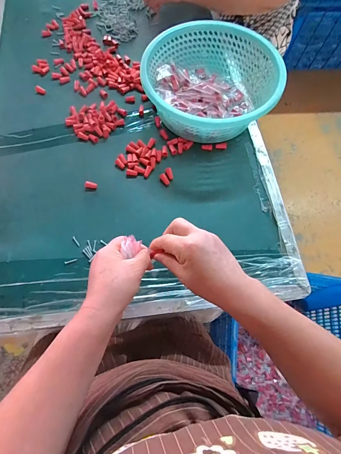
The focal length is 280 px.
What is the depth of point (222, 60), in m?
0.53
